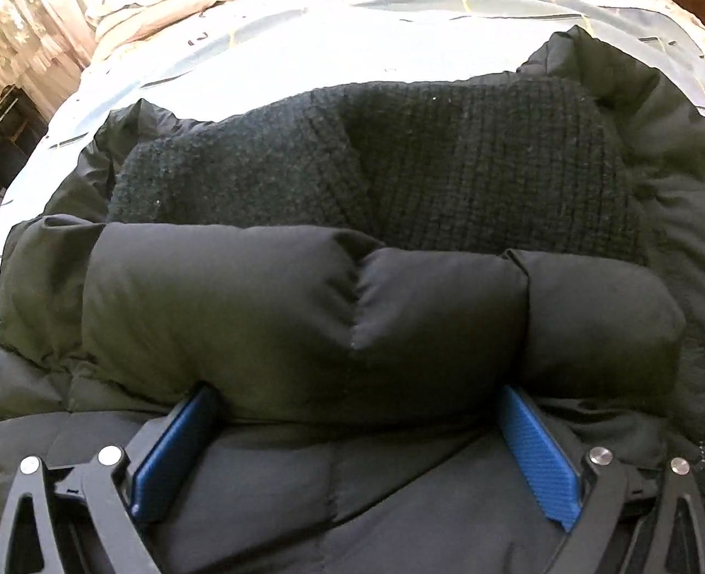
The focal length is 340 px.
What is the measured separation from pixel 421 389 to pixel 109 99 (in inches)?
21.23

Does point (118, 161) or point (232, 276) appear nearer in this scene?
point (232, 276)

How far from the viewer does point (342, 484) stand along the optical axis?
7.8cm

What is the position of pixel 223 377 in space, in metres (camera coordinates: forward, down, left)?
(0.090, 0.026, 0.037)

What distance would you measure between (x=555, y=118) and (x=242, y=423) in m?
0.167

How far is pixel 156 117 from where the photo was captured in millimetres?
154

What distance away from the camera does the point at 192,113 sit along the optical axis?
0.265 m

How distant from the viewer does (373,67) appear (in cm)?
24.9

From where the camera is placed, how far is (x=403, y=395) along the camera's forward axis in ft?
0.290

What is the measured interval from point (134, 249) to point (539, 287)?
0.428 feet

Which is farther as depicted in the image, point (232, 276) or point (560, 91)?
point (560, 91)

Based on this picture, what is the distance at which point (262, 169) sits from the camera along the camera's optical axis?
13.4 cm

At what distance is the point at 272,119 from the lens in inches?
5.44

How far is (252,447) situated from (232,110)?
27.1cm

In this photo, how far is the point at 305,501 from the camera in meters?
0.072

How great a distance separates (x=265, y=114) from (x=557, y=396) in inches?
6.68

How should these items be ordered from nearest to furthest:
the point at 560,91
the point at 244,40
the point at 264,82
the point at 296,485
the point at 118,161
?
1. the point at 296,485
2. the point at 560,91
3. the point at 118,161
4. the point at 264,82
5. the point at 244,40

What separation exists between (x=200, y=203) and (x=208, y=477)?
0.378ft

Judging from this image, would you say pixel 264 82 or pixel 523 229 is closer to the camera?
pixel 523 229

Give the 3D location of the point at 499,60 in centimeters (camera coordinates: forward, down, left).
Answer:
(23.2, -20.6, -13.3)

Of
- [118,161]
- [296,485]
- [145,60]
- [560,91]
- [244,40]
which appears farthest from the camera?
[145,60]

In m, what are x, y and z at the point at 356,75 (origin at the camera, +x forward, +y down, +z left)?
(0.247, -0.182, -0.003)

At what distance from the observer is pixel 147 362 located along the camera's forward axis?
9.5 centimetres
